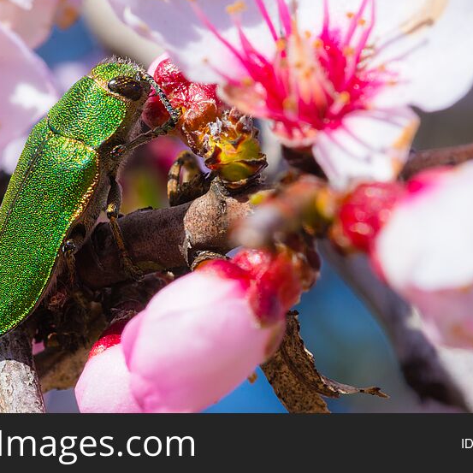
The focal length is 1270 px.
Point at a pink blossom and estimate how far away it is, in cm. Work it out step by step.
Pixel: (210, 331)
Opposite edges: (132, 393), (298, 259)
Apparent size = √((298 - 132)² + (393 - 259)²) = 213 px
True size ≈ 1.4 cm
Depth = focal length × true size / apparent size = 1270 × 1.4 / 213 = 8.3 cm
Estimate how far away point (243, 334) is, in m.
0.084
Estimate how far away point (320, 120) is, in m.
0.094
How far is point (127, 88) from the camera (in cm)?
10.1
